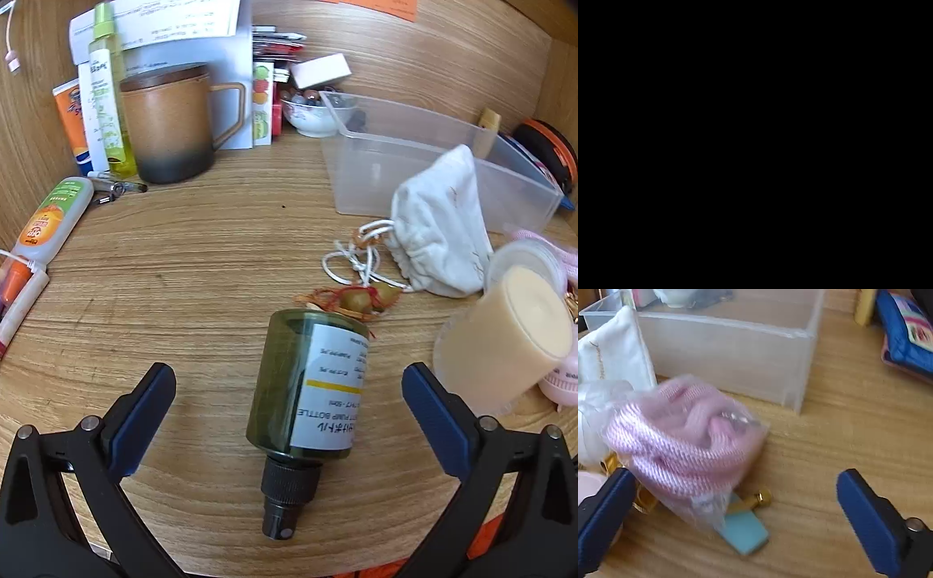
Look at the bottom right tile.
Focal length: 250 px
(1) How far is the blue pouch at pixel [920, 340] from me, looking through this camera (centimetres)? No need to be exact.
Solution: 22 centimetres
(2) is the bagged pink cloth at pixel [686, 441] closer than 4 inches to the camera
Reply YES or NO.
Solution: NO
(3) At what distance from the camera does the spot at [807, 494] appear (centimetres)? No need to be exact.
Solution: 17 centimetres
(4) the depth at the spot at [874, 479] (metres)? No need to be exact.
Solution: 0.18 metres
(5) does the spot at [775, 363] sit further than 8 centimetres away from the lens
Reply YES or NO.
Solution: YES
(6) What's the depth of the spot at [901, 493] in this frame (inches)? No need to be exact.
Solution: 7 inches
